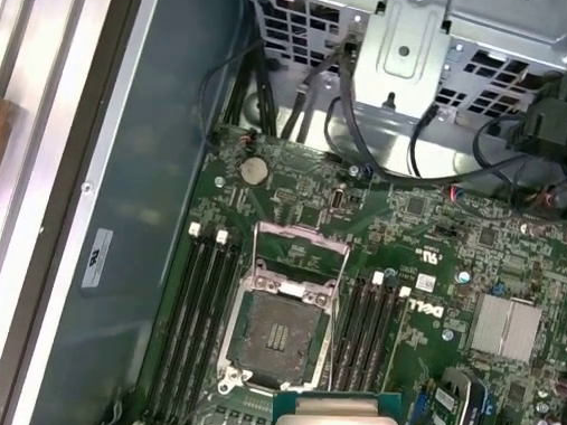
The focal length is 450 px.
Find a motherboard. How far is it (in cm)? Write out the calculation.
Position in the image: (319, 276)
Edges: (164, 297), (564, 408)
Size in the image = √((564 - 164)² + (408 - 297)²) = 415 px
True size ≈ 31.0 cm
Distance = focal length × true size / size in the image = 450 × 31.0 / 415 = 33.6 cm
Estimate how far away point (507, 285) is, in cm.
33.2
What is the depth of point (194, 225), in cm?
31.5
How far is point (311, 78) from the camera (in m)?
0.34
